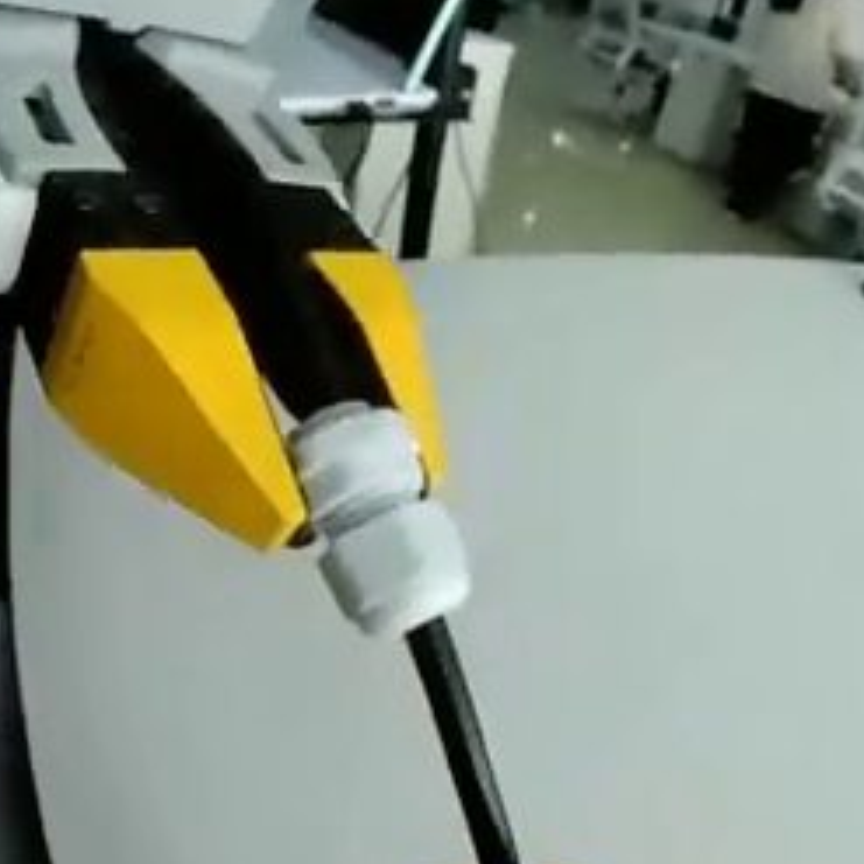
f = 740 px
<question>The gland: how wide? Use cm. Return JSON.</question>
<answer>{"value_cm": 1.7}</answer>
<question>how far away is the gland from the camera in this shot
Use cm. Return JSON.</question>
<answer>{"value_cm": 9.7}</answer>
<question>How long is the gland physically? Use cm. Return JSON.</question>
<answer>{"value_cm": 3.2}</answer>
